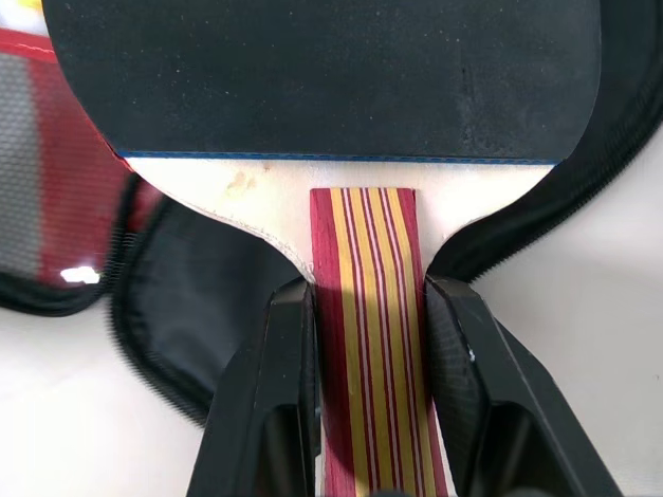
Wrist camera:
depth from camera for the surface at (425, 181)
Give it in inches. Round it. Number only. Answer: 4
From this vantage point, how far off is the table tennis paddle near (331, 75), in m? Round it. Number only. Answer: 0.10
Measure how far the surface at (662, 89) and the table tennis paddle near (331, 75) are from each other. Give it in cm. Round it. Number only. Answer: 15
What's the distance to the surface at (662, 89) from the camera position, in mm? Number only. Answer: 163
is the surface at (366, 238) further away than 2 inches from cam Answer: yes
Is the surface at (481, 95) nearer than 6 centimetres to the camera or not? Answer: no
